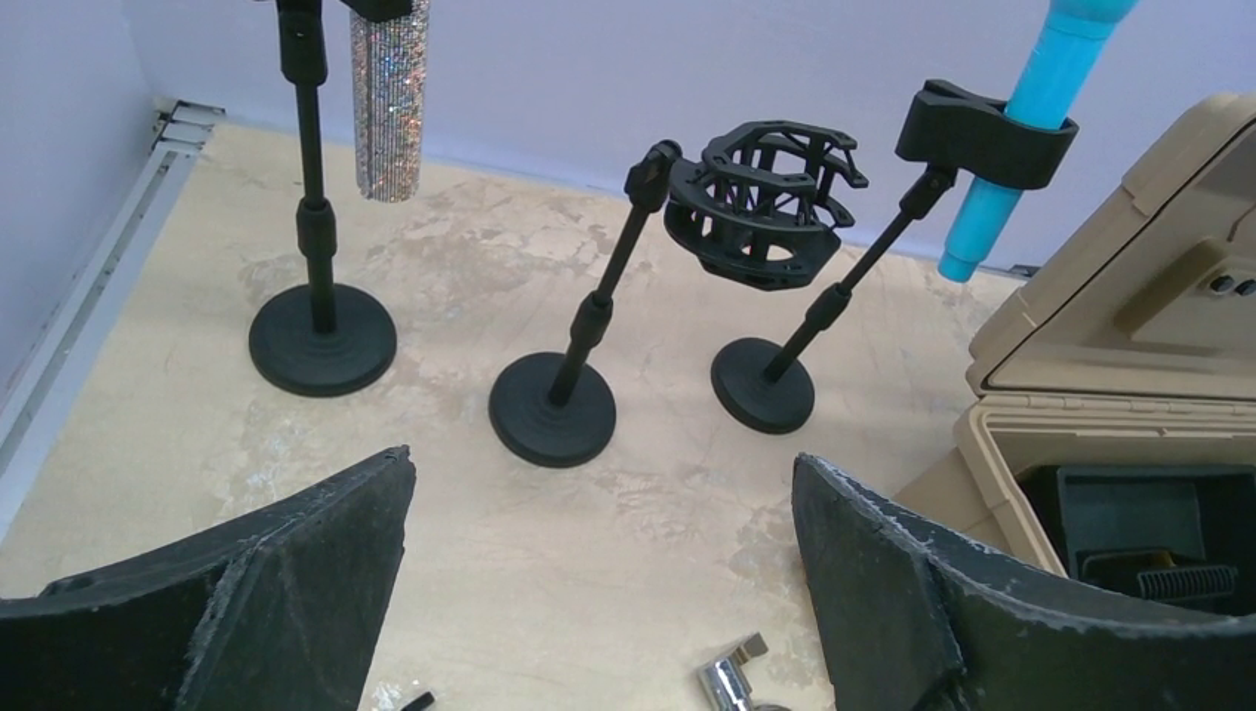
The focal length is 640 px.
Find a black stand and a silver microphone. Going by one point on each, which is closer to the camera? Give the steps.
Black stand: at (551, 400), depth ≈ 53.7 cm
Silver microphone: at (390, 43), depth ≈ 32.7 cm
Compare the depths: 32.7 < 53.7
Closer: silver microphone
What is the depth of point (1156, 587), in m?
0.53
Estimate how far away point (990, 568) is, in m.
0.08
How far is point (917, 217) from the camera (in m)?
0.46
